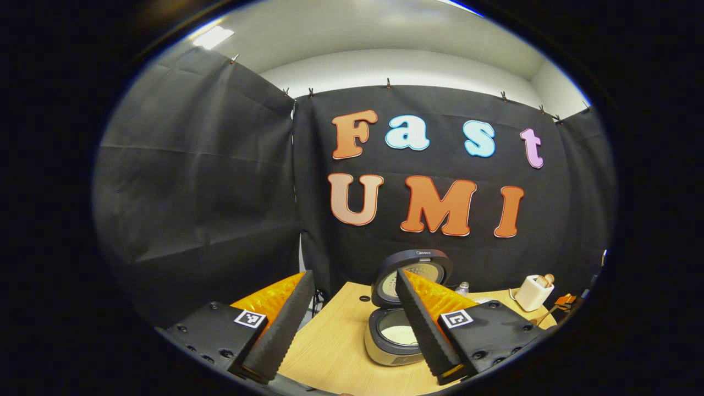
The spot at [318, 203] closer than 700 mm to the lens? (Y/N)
N

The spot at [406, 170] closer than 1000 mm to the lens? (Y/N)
Y

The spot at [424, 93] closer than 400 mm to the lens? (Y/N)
N

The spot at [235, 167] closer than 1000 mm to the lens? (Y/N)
Y

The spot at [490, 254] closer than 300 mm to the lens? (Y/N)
N

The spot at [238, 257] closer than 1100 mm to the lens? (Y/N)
Y

